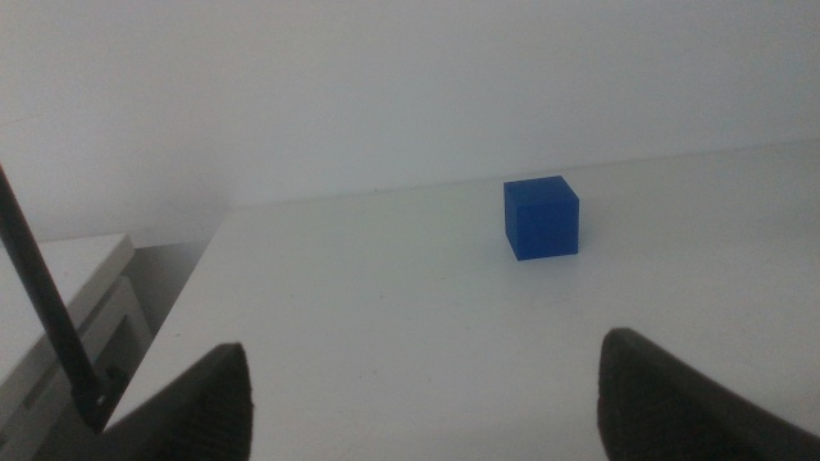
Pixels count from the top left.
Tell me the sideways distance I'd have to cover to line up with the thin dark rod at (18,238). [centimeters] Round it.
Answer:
29 to the left
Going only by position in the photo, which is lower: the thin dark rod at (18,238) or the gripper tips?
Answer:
the gripper tips
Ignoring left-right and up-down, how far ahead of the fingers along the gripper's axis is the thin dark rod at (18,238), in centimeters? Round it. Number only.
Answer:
29
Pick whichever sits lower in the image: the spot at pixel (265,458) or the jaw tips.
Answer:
the spot at pixel (265,458)
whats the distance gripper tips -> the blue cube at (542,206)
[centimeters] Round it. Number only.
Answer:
36
